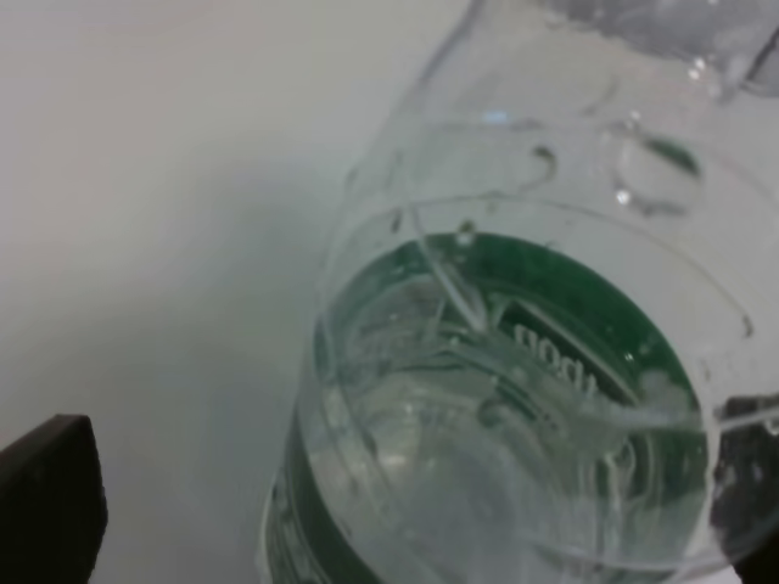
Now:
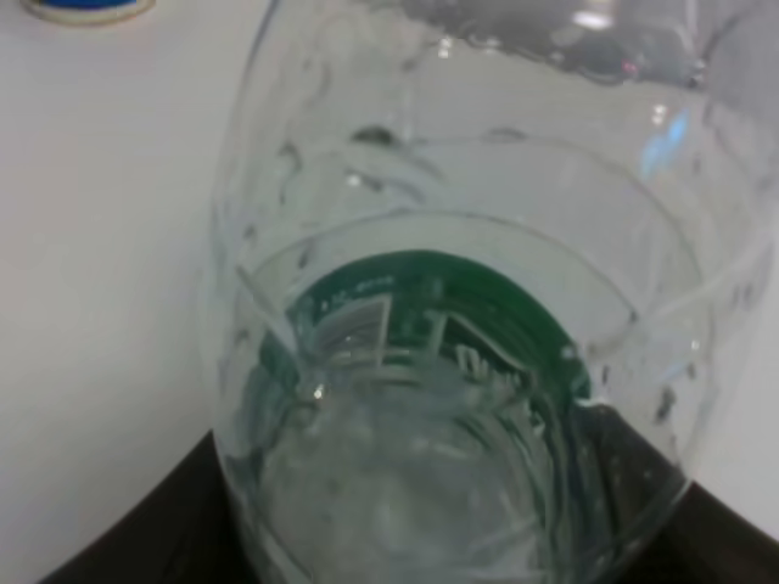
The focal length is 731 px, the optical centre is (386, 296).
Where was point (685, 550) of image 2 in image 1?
on the gripper
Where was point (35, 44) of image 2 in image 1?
out of view
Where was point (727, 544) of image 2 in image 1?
on the gripper
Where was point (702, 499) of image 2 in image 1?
on the gripper
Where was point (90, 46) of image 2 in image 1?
out of view
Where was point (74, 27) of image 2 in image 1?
out of view
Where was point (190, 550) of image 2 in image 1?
on the gripper
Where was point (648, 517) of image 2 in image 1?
on the gripper
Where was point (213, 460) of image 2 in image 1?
on the gripper
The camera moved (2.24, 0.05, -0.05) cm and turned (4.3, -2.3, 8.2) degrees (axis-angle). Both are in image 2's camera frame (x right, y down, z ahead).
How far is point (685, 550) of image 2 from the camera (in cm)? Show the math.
Match in image 1: it moves with the camera, so can't triangulate
Estimated depth ≈ 7.7 cm
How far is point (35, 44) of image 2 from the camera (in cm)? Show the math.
Match in image 1: out of view, so can't triangulate
Estimated depth ≈ 28.0 cm
